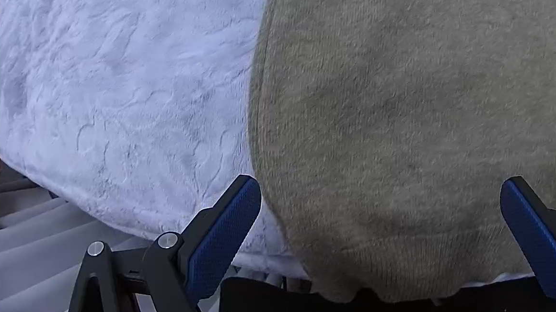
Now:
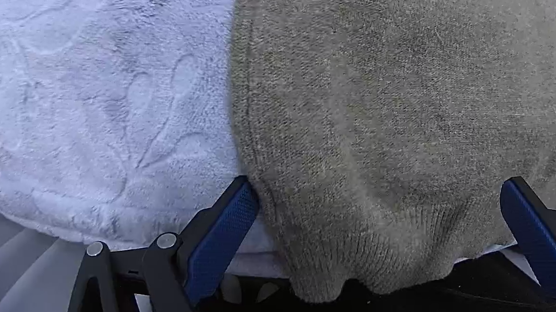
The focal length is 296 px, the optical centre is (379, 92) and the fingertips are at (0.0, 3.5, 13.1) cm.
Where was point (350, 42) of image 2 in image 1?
[330, 115]
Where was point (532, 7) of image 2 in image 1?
[528, 45]
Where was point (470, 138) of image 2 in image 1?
[451, 178]
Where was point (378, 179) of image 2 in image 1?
[358, 213]
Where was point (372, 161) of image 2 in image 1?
[353, 200]
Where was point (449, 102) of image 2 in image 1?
[420, 154]
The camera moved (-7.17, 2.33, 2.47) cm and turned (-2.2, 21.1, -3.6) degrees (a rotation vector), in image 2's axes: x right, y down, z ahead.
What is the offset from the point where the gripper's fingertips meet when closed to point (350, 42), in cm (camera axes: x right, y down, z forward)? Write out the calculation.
In image 1: (330, 115)
Lens distortion: small
Corrected for the turn = (330, 115) rotated by (2.2, -21.1, 3.6) degrees = (204, 99)
Disparity in x = 204 - 350 = -146 px
Pixels from centre = 204 - 379 = -175 px
Depth = (focal length * move right - pixels from centre * move ahead) / disparity = (296 * (-7.17) - (-175) * 2.47) / (-146) = (-2122.32 - (-432.25)) / (-146) = -1690.07 / (-146) = 11.6 cm
Right of the camera = (x - centre x) * depth / focal length = (350 - 379) * 11.6 / 296 = -1.1 cm
Down from the camera = (y - centre y) * depth / focal length = (42 - 92) * 11.6 / 296 = -2.0 cm
Offset = (right, down, depth) - fingertips = (-1.1, -2.0, 11.6) - (0.0, 3.5, 13.1) = (-1.1, -5.5, -1.5) cm
Would the fingertips close on that exact spot? no
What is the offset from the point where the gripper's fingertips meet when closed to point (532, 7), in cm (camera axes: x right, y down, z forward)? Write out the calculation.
In image 1: (528, 45)
Lens distortion: large, but it mostly cancels out here
Corrected for the turn = (528, 45) rotated by (2.2, -21.1, 3.6) degrees = (411, 44)
Disparity in x = 411 - 532 = -121 px
Pixels from centre = 411 - 379 = 32 px
Depth = (focal length * move right - pixels from centre * move ahead) / disparity = (296 * (-7.17) - 32 * 2.47) / (-121) = (-2122.32 - 79.04) / (-121) = -2201.36 / (-121) = 18.2 cm
Right of the camera: about 10.7 cm
Down from the camera: about -5.9 cm
Offset = (right, down, depth) - fingertips = (10.7, -5.9, 18.2) - (0.0, 3.5, 13.1) = (10.7, -9.4, 5.1) cm
Would the fingertips close on that exact spot? no
